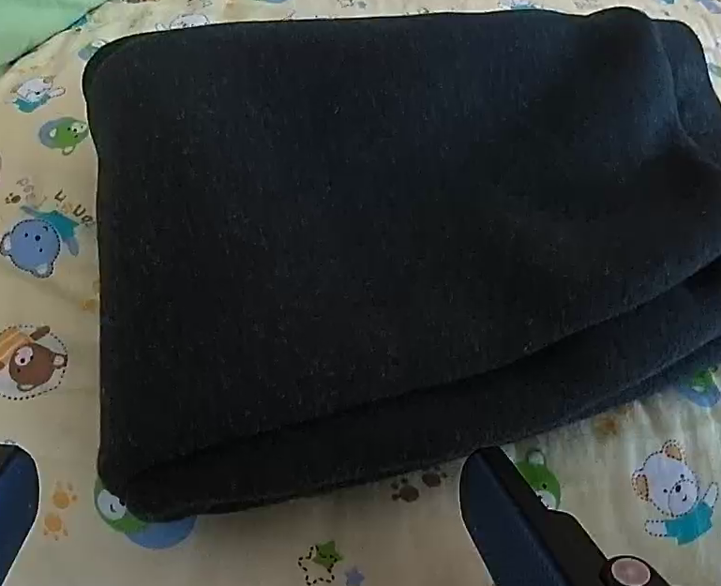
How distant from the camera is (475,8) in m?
0.353

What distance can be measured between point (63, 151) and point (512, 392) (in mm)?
225

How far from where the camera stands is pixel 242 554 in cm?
14.7

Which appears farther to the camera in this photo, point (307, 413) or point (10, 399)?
point (10, 399)

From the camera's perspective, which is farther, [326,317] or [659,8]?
[659,8]

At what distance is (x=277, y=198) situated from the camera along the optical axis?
6.03 inches

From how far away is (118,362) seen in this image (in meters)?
0.126

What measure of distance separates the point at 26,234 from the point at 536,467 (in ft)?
0.707

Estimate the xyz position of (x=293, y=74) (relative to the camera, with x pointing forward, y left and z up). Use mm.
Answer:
(173, 19, 69)

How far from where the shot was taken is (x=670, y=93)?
0.675 ft

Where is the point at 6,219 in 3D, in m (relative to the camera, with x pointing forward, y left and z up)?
(0.215, 0.152, 0.032)

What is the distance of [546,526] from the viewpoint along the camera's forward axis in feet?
0.285

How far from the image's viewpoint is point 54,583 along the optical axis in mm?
132

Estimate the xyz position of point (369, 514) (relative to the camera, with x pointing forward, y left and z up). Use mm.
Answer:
(160, -4, -64)

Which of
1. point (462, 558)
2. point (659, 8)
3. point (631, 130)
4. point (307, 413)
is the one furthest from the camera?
point (659, 8)

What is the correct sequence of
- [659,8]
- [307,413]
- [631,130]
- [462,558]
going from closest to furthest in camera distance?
1. [307,413]
2. [462,558]
3. [631,130]
4. [659,8]

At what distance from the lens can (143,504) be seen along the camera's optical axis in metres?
0.121

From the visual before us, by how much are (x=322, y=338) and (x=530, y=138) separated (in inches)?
4.13

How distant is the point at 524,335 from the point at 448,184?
0.168 feet

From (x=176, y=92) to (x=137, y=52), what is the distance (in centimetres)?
2.8

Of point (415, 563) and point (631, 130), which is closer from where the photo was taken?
point (415, 563)

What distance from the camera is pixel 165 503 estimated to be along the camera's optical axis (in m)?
0.122

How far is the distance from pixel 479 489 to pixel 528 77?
14.9cm
